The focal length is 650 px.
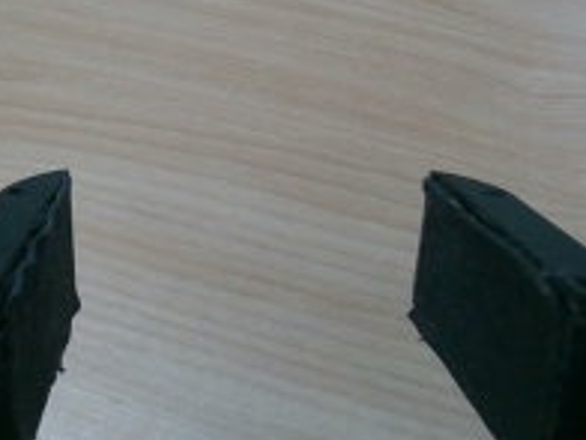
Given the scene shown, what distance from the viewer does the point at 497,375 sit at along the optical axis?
0.088m

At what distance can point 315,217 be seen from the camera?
0.639 ft

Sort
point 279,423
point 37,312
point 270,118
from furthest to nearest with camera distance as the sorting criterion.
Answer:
point 270,118 > point 279,423 > point 37,312

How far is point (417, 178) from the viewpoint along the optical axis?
0.206 m

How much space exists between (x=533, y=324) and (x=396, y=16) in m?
0.198

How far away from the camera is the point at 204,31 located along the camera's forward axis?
24.8cm

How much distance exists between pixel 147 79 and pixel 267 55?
4.5 cm

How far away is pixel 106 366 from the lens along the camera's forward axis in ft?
0.536

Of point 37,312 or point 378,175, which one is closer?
point 37,312

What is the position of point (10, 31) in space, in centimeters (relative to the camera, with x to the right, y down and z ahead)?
(-11.5, -7.7, 24.6)

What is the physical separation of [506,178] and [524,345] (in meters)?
0.133

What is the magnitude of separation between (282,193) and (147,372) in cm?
6.8

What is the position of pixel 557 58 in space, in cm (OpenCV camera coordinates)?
(9.1, -5.7, 24.1)

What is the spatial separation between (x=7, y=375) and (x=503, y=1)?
0.245 m

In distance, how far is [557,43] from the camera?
246mm

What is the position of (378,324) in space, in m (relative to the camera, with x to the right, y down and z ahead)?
(0.021, 0.027, 0.175)

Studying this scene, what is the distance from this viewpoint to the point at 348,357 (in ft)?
0.554

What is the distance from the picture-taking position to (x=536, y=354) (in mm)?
79

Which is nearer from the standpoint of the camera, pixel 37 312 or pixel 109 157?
pixel 37 312

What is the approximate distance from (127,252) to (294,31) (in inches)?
4.51

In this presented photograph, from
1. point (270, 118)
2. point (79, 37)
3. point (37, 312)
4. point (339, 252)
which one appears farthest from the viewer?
point (79, 37)

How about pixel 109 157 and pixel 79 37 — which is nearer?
pixel 109 157

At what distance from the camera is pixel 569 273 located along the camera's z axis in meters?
0.077
